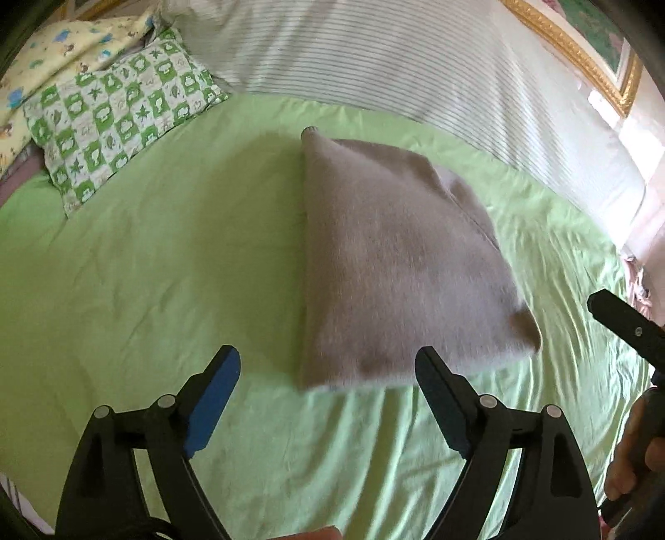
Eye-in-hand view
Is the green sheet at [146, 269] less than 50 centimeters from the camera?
Yes

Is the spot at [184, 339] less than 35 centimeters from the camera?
Yes

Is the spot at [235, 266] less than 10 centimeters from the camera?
No

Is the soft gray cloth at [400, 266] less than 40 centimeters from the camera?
Yes

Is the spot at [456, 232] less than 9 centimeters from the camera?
No

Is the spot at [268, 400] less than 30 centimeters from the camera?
Yes

